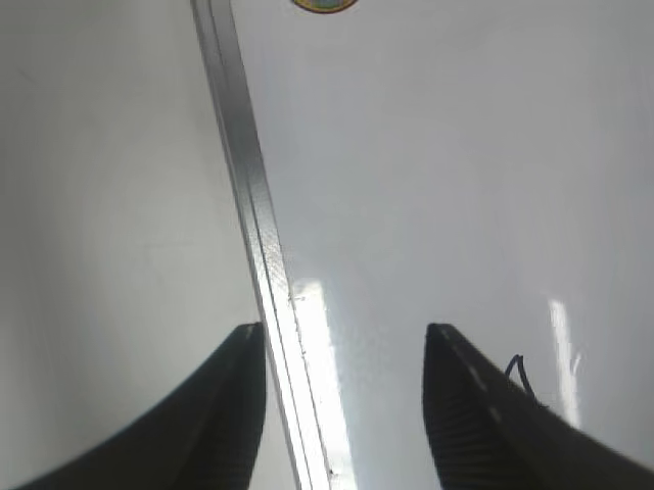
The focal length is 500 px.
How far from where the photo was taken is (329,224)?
11.04 inches

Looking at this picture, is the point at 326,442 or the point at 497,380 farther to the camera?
the point at 326,442

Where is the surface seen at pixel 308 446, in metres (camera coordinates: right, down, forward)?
(-0.011, 0.126, 0.293)

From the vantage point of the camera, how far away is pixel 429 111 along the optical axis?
0.286m

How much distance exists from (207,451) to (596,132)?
31.4 cm

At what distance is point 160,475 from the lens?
2.50 inches

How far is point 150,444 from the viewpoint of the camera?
72mm

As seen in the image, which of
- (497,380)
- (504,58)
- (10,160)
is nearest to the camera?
(497,380)

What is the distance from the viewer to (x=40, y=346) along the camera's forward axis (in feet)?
0.844

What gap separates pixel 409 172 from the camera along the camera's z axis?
0.288 metres

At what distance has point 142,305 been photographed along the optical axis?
267 millimetres

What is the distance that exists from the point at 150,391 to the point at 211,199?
4.28 inches

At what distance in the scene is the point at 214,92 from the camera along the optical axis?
259 millimetres

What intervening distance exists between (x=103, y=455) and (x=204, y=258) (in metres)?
0.206

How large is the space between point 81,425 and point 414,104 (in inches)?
9.81

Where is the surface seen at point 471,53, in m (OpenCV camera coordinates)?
(0.082, -0.100, 0.288)

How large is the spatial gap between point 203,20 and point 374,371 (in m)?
0.213

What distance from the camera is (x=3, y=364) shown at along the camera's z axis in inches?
10.01

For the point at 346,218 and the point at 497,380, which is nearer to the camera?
the point at 497,380

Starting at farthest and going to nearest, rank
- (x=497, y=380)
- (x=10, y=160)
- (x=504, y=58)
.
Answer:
(x=504, y=58) → (x=10, y=160) → (x=497, y=380)

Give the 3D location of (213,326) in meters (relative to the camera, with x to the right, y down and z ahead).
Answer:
(-0.063, 0.054, 0.277)

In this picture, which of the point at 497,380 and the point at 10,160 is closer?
the point at 497,380

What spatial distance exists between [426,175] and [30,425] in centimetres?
25.0
